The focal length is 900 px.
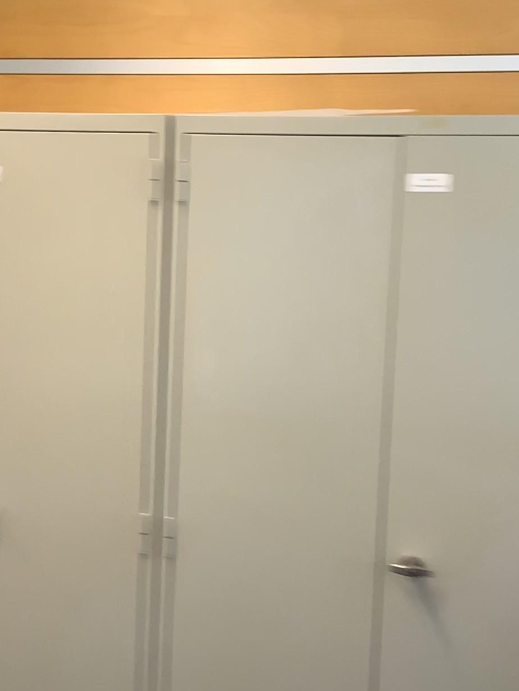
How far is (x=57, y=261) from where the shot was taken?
2.03 metres

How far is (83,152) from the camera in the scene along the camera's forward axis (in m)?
1.98

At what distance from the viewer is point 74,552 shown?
6.89 feet

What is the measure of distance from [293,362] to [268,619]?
0.58 metres

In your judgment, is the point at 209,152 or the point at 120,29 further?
the point at 120,29

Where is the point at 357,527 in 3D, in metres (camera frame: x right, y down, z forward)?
(0.21, 0.39, 1.96)

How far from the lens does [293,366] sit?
194 cm

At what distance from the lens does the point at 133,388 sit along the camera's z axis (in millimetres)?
2022

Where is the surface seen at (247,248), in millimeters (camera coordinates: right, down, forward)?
(-26, -209, 1933)

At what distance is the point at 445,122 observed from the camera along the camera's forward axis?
6.01 feet

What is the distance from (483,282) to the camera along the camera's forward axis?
1842 millimetres

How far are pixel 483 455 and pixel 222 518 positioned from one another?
586 mm

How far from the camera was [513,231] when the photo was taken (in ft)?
5.97

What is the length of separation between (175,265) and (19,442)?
566 millimetres

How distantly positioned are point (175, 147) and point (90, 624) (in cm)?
111

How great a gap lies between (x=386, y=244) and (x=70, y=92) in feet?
3.76

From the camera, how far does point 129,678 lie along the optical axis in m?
2.10

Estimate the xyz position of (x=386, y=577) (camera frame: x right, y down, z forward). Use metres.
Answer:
(0.27, 0.50, 1.95)

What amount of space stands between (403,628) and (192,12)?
5.43 ft
